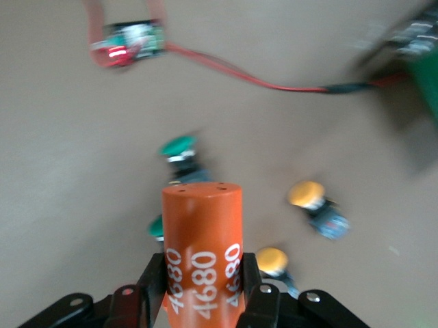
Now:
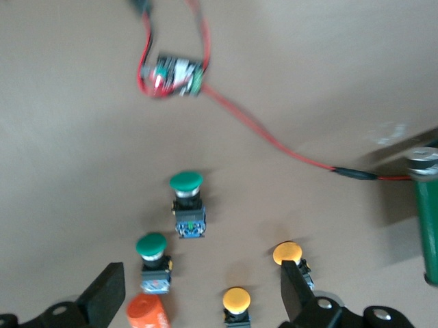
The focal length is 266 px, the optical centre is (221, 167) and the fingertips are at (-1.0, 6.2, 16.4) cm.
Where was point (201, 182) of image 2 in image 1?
[193, 142]
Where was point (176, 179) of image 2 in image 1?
[167, 146]
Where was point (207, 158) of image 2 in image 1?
[193, 117]
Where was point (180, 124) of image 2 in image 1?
[154, 89]
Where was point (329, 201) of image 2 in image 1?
[330, 125]
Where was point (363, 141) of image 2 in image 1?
[340, 50]
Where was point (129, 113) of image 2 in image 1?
[99, 93]
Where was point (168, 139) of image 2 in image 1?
[147, 108]
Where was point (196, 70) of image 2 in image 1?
[152, 31]
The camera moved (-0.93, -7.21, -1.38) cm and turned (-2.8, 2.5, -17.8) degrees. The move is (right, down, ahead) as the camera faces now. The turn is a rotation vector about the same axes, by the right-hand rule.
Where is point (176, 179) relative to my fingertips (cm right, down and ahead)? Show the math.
In image 1: (167, 146)
Lens distortion: small
Corrected for the turn = (167, 146) rotated by (2.8, -2.5, 17.8) degrees = (166, 115)
Disparity in y = 115 - 179 = -64 px
Pixels from centre = 115 - 167 = -52 px
Depth = (focal length * move down - pixels from centre * move ahead) / disparity = (266 * (-7.21) - (-52) * (-1.38)) / (-64) = (-1917.86 - 71.76) / (-64) = -1989.62 / (-64) = 31.1 cm
Right of the camera = (x - centre x) * depth / focal length = (176 - 221) * 31.1 / 266 = -5.3 cm
Down from the camera = (y - centre y) * depth / focal length = (179 - 167) * 31.1 / 266 = 1.4 cm
Offset = (right, down, depth) - fingertips = (-5.3, 1.4, 31.1) - (-1.0, 6.2, 16.4) = (-4.3, -4.8, 14.7) cm
Between the fingers? no
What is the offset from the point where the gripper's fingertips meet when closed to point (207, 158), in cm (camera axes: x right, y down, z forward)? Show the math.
In image 1: (193, 117)
Lens distortion: small
Corrected for the turn = (193, 117) rotated by (2.8, -2.5, 17.8) degrees = (200, 95)
Disparity in y = 95 - 158 = -63 px
Pixels from centre = 95 - 167 = -72 px
Depth = (focal length * move down - pixels from centre * move ahead) / disparity = (266 * (-7.21) - (-72) * (-1.38)) / (-63) = (-1917.86 - 99.36) / (-63) = -2017.22 / (-63) = 32.0 cm
Right of the camera = (x - centre x) * depth / focal length = (207 - 221) * 32.0 / 266 = -1.7 cm
Down from the camera = (y - centre y) * depth / focal length = (158 - 167) * 32.0 / 266 = -1.1 cm
Offset = (right, down, depth) - fingertips = (-1.7, -1.1, 32.0) - (-1.0, 6.2, 16.4) = (-0.7, -7.3, 15.6) cm
Between the fingers? no
